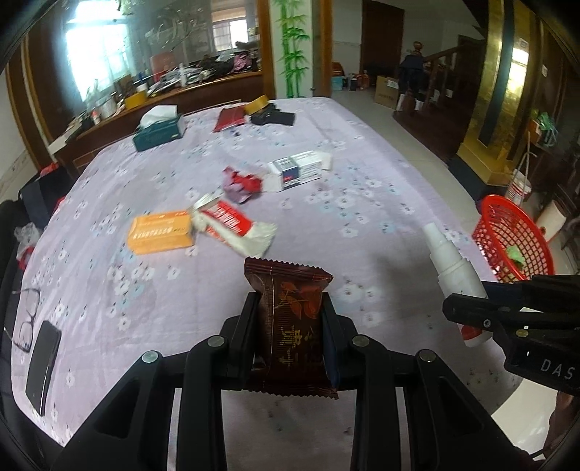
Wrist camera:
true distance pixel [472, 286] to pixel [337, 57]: 4655 millimeters
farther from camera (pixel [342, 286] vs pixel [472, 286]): pixel [342, 286]
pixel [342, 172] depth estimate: 350 millimeters
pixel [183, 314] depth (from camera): 211 millimeters
